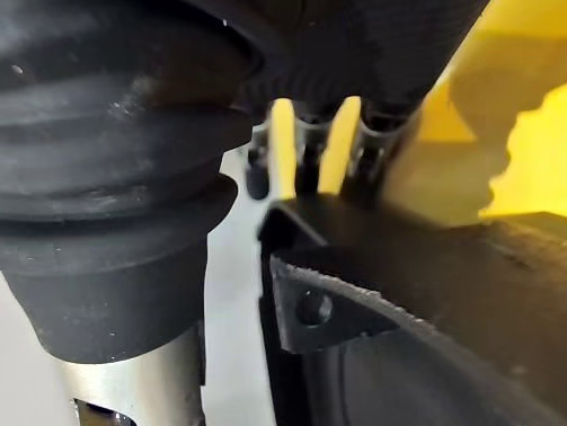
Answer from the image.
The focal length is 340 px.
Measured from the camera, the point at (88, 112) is 0.042 meters away.
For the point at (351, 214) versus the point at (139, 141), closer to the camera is the point at (139, 141).
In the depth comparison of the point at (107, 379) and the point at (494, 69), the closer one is the point at (107, 379).
